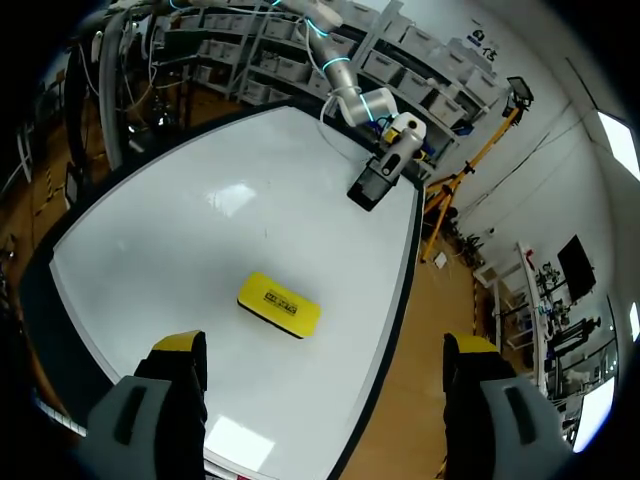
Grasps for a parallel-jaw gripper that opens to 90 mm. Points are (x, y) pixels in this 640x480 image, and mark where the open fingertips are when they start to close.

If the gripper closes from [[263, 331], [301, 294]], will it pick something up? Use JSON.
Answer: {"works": true}

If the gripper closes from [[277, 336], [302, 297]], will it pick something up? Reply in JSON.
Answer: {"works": true}

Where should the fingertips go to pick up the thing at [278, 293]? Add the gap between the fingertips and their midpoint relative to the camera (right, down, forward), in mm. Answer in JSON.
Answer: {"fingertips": [[259, 333], [287, 283]], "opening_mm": 88, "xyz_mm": [-70, 86, 277]}

